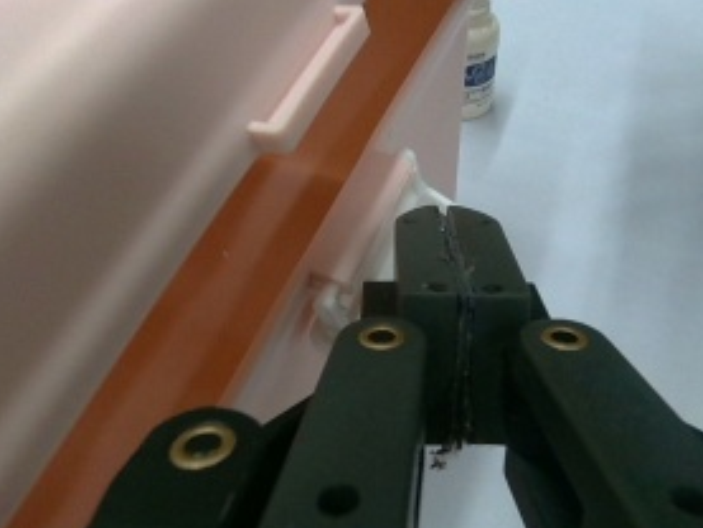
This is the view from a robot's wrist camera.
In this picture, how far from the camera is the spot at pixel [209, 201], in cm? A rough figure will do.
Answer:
8
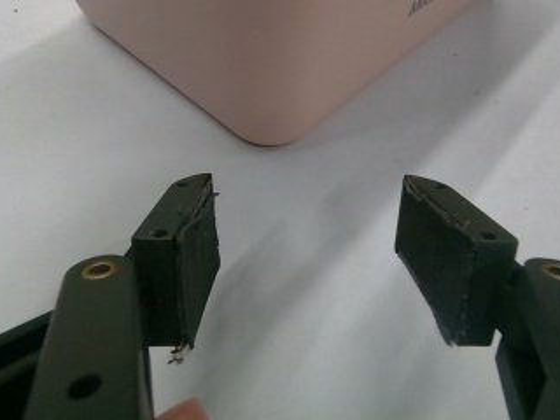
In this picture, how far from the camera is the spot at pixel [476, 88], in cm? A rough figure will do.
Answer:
18
